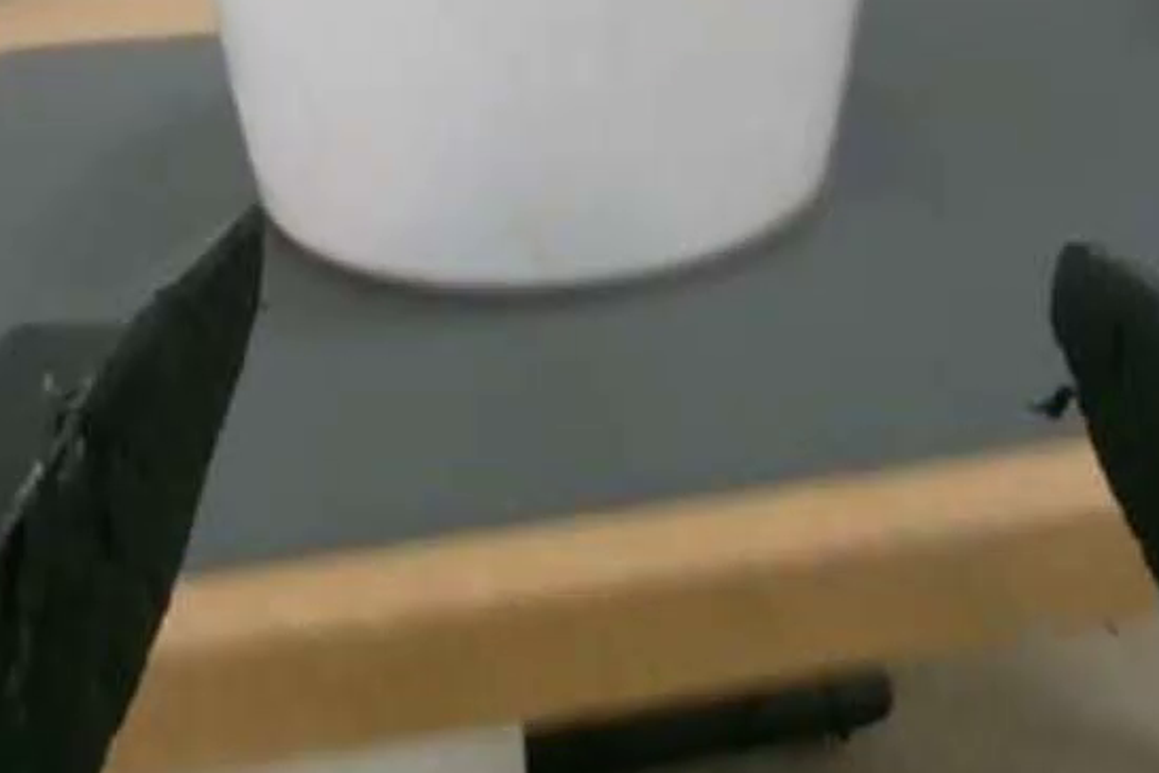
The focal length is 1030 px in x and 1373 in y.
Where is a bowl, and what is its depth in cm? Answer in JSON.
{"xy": [538, 41], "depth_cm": 24.3}
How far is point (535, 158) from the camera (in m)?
0.255
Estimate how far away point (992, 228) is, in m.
0.301
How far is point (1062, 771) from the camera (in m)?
1.179
